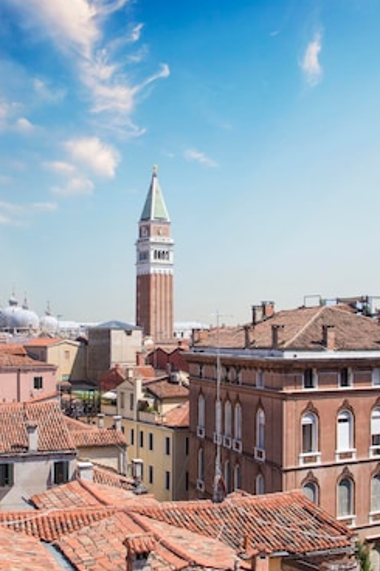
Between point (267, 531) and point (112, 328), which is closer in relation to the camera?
point (267, 531)

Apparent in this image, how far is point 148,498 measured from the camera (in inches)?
705

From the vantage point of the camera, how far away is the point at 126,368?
51615 mm

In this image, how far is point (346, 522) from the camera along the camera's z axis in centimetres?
2717

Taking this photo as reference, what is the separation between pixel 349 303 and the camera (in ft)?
121

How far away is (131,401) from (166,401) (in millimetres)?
2299

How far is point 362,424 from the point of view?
27.8 m

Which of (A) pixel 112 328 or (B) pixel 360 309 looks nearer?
(B) pixel 360 309

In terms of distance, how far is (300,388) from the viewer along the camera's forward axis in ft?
87.3

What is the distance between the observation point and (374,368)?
2805 centimetres

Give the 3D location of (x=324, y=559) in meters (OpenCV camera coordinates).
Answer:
(2.58, 5.26, 14.33)

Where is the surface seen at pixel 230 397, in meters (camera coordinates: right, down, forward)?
(1.65, 4.65, 30.67)

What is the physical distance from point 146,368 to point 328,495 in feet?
83.0

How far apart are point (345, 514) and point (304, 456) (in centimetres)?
288

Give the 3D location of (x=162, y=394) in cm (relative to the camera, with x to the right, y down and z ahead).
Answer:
(-144, 567, 3834)

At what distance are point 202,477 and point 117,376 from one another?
1912 cm

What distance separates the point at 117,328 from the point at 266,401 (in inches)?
1652

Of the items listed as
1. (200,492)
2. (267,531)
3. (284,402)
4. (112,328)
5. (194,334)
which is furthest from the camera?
(112,328)

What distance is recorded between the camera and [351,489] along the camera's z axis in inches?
1087

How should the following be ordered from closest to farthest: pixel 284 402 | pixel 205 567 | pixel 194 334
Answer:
pixel 205 567 < pixel 284 402 < pixel 194 334

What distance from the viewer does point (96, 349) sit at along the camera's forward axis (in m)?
68.8

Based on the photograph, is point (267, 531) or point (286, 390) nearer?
point (267, 531)

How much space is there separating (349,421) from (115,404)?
1919cm
